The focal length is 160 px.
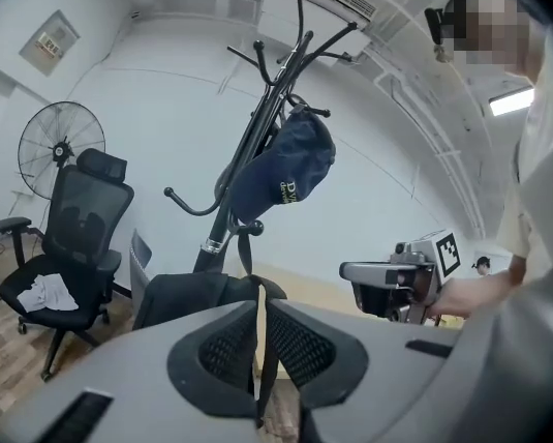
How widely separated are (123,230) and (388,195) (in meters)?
2.670

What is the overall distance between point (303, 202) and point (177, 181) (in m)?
1.066

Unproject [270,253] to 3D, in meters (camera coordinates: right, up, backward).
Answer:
(-0.050, -0.268, -1.306)

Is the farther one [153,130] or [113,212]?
[153,130]

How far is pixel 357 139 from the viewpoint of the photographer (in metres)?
1.450

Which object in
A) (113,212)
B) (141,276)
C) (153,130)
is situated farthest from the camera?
(153,130)

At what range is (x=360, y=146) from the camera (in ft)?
4.806

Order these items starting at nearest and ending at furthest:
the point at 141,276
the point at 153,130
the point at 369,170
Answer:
the point at 141,276 → the point at 153,130 → the point at 369,170

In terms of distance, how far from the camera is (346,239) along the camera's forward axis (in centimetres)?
149.7

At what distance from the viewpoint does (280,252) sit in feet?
4.358

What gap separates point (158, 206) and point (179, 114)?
0.819m

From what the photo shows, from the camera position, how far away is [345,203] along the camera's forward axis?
1.460 metres

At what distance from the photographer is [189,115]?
3.453 feet

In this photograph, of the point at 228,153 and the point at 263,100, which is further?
the point at 228,153

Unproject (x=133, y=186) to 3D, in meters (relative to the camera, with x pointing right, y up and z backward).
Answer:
(-1.170, 0.291, -0.969)

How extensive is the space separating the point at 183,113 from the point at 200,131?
0.253 metres

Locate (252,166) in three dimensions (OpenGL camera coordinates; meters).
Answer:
(-0.041, 0.099, -0.266)

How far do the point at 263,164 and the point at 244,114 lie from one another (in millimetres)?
1251

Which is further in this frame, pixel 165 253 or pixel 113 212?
pixel 165 253

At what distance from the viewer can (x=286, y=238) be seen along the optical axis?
133.5 cm

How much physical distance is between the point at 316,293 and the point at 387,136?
6.339ft

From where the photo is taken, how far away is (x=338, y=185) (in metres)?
1.425

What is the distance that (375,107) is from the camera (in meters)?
1.505
